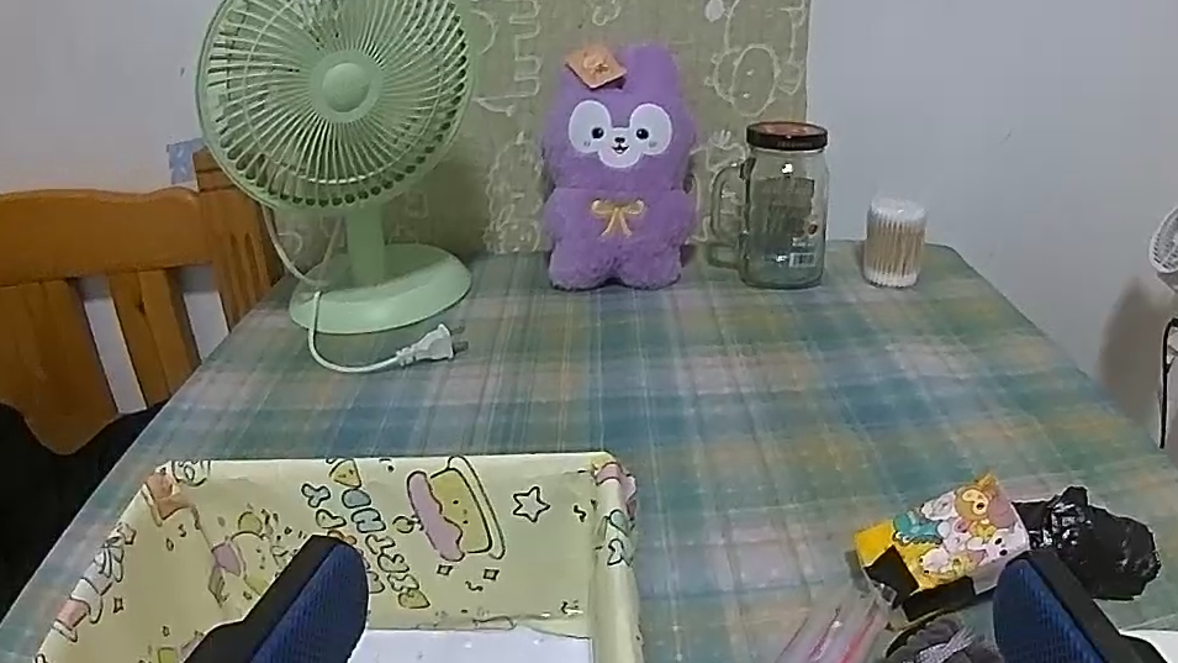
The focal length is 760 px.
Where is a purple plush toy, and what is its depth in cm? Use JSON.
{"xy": [616, 145], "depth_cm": 64.9}
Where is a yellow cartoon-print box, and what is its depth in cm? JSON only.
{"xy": [485, 546], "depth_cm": 28.3}
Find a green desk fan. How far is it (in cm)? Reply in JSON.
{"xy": [334, 56], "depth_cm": 47.6}
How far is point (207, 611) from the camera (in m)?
0.263
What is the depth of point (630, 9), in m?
0.680
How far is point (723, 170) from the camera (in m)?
0.754
